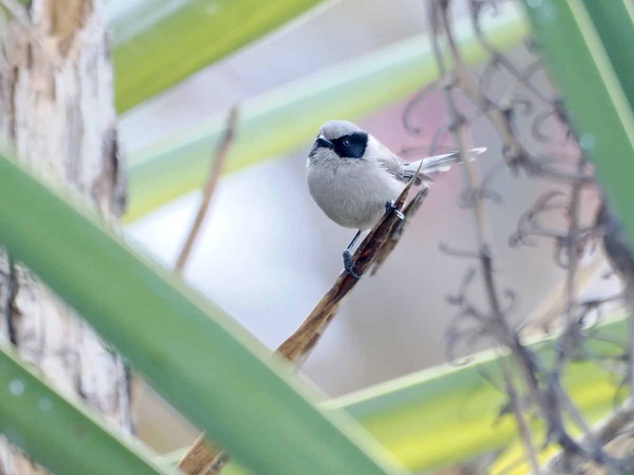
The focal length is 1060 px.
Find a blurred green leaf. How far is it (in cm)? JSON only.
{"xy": [301, 113], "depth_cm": 54.9}
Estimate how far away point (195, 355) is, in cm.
30.1
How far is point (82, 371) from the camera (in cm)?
45.2
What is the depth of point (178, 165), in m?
0.543
